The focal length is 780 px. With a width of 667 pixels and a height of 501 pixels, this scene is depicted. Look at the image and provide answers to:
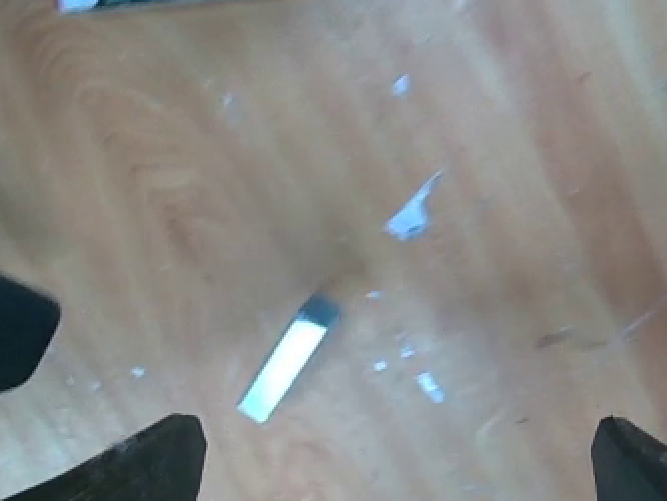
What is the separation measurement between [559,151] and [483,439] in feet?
0.24

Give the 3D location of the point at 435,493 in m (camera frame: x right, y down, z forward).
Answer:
(0.026, 0.062, 0.194)

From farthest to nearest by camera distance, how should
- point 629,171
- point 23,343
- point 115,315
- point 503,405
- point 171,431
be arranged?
1. point 115,315
2. point 503,405
3. point 629,171
4. point 171,431
5. point 23,343

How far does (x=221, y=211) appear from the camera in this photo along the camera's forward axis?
0.19 meters

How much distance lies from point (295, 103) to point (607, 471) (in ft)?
0.34

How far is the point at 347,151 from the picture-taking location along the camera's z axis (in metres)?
0.18

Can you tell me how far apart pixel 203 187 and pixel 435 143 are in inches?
2.24

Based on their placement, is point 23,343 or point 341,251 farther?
point 341,251

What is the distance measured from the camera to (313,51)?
17.4cm

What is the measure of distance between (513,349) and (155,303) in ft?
0.30

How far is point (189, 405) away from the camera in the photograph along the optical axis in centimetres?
21.0

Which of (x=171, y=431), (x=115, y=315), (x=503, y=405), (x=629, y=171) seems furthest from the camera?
(x=115, y=315)

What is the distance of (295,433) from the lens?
202mm

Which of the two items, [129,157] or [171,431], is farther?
[129,157]

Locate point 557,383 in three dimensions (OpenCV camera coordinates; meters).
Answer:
(0.052, 0.031, 0.176)

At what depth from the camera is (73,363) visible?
0.714 ft

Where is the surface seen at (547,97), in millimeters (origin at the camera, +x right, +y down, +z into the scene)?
(44, -31, 160)

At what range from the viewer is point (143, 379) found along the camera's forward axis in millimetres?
212

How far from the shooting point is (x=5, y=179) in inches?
8.17

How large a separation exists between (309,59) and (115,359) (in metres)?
0.10

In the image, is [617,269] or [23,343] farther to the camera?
[617,269]

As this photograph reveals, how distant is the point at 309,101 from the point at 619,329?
85 mm

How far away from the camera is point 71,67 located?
0.19 m
